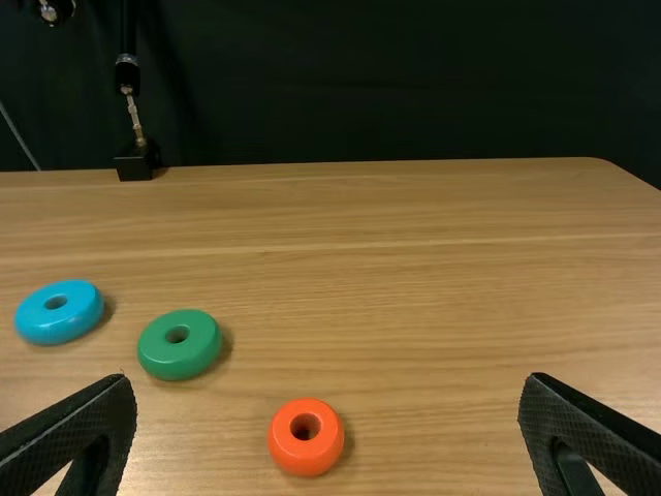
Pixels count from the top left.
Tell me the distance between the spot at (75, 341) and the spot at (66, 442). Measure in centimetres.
28.1 cm
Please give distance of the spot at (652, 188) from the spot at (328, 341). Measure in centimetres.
50.8 cm
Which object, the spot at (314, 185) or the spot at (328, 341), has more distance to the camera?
the spot at (314, 185)
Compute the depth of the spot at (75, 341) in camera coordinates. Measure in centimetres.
30.9 cm
